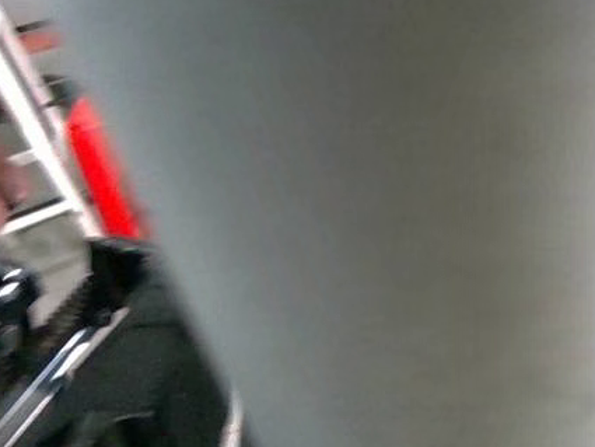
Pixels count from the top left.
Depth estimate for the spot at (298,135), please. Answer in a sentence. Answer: The depth is 6.2 centimetres.
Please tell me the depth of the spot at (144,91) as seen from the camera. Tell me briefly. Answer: Looks like 6.7 centimetres.
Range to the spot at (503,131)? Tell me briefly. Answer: Approximately 5.8 centimetres.
